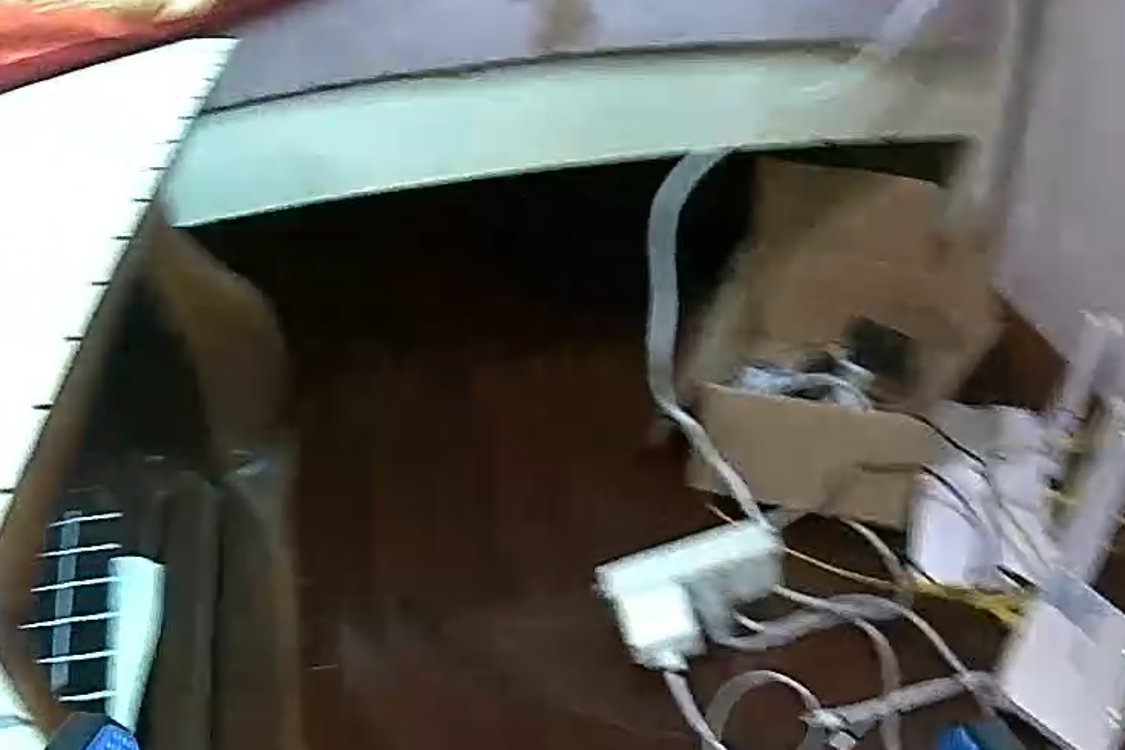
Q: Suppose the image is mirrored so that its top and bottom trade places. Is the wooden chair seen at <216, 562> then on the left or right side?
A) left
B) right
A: A
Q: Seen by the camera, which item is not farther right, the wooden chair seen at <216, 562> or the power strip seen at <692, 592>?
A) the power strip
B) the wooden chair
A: B
